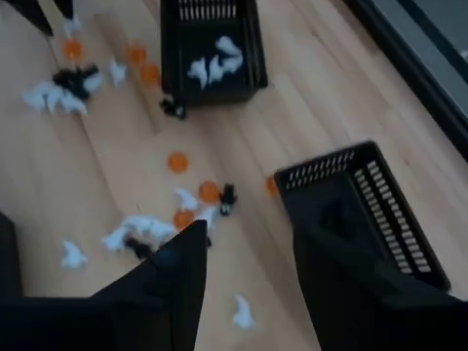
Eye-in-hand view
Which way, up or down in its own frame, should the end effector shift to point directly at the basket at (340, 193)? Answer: Down.
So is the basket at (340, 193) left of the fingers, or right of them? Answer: Right.
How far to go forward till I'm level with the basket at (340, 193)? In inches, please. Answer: 9.1 inches.
